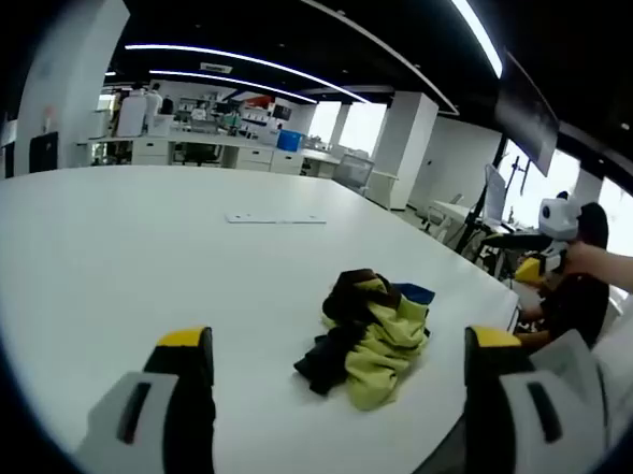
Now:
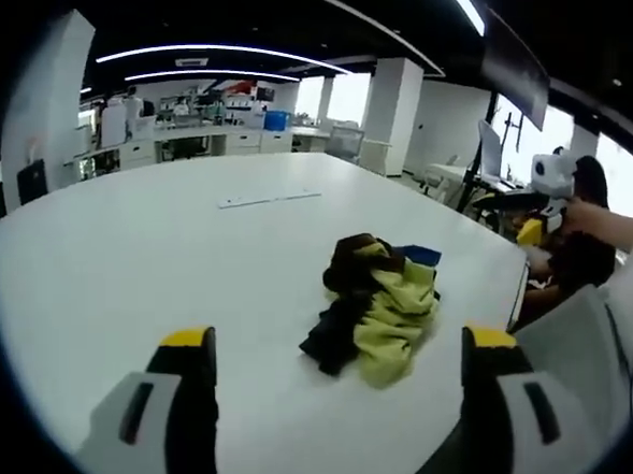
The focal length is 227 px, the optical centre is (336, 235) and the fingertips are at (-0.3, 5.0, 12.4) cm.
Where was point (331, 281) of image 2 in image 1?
[330, 309]
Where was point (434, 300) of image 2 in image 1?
[424, 336]
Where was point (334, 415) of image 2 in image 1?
[321, 431]
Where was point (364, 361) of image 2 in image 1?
[352, 386]
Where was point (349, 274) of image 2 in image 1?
[348, 304]
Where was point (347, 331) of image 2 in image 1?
[340, 356]
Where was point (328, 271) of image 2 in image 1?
[328, 300]
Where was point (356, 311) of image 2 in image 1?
[350, 339]
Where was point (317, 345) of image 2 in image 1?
[311, 366]
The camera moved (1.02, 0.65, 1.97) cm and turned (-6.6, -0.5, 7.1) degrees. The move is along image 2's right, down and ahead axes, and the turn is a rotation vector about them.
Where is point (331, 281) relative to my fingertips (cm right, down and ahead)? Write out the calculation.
Match in image 1: (330, 309)
Lens distortion: small
Corrected for the turn = (330, 309) rotated by (6.6, 0.5, -7.1) degrees = (339, 281)
Shift in x = 339 - 331 = 8 px, too small to triangulate
Depth ~ 26.7 cm
Right of the camera = (x - centre x) * depth / focal length = (331 - 336) * 26.7 / 227 = -0.6 cm
Down from the camera = (y - centre y) * depth / focal length = (281 - 235) * 26.7 / 227 = 5.4 cm
From the fingertips = (right, down, depth) - fingertips = (-0.6, 5.4, 26.7) - (-0.3, 5.0, 12.4) = (-0.3, 0.4, 14.3) cm
Is that point where the fingertips would close? no
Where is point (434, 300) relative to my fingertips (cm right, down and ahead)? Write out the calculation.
Match in image 1: (424, 336)
Lens distortion: too large to triangulate
Depth ~ 27.5 cm
Right of the camera ~ 13.3 cm
Down from the camera ~ 8.8 cm
From the fingertips = (right, down, depth) - fingertips = (13.3, 8.8, 27.5) - (-0.3, 5.0, 12.4) = (13.6, 3.8, 15.1) cm
Is that point where the fingertips would close? no
